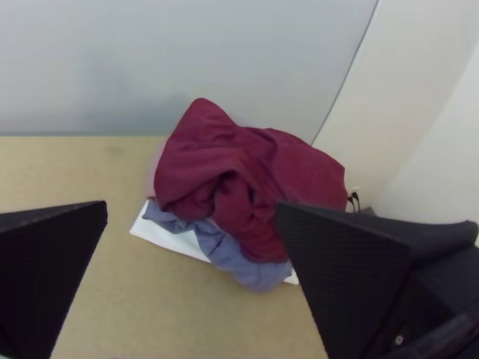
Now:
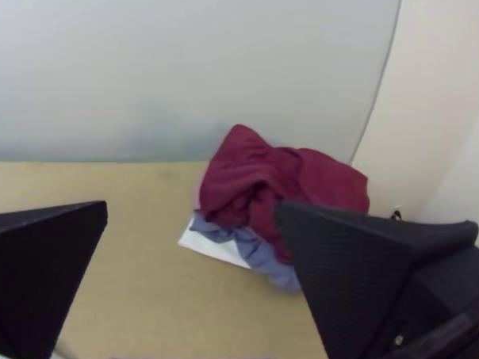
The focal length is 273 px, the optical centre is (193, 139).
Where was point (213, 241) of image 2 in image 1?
[170, 231]
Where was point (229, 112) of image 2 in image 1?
[188, 83]
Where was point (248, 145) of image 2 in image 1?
[212, 124]
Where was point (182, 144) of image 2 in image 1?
[134, 116]
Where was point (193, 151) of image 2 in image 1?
[145, 125]
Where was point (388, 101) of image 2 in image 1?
[357, 84]
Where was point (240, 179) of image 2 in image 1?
[204, 166]
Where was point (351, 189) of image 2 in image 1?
[329, 180]
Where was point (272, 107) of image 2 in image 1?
[236, 80]
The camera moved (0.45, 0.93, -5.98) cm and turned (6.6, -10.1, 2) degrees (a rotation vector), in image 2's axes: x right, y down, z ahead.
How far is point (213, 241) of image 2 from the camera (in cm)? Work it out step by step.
In image 1: (170, 231)
Lens distortion: too large to triangulate
Depth by eye ≈ 40.5 cm
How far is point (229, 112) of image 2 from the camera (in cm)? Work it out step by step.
In image 1: (188, 83)
Lens distortion: small
With the camera's turn undone = (188, 83) rotated by (-6.6, 10.1, -2) degrees = (235, 114)
Parallax in x = 235 − 229 = 6 px, too small to triangulate
Depth by eye ≈ 62.4 cm
